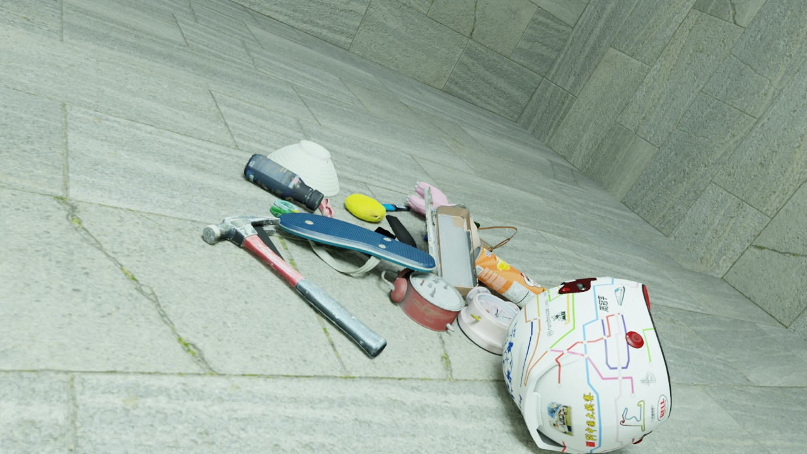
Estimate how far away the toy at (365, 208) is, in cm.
126.6
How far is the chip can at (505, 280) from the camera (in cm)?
123.3
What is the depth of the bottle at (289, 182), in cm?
114.5
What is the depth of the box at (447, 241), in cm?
116.8
